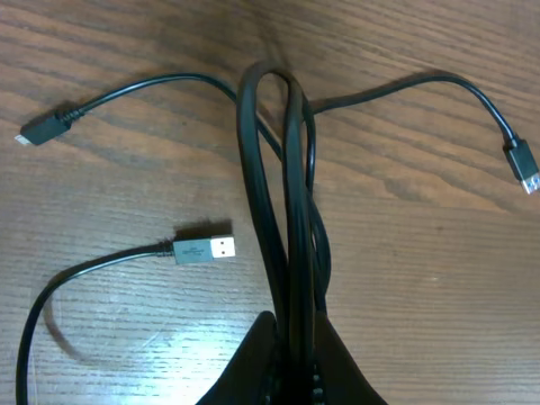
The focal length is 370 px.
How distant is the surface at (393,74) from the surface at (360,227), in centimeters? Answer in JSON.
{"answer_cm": 10.2}
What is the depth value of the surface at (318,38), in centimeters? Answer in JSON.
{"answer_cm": 22.1}
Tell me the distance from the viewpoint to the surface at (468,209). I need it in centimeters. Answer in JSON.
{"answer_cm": 25.3}
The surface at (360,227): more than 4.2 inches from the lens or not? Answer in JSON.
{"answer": true}
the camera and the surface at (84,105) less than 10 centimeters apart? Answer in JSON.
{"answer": false}
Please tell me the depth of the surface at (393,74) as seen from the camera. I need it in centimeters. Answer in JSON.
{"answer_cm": 23.3}
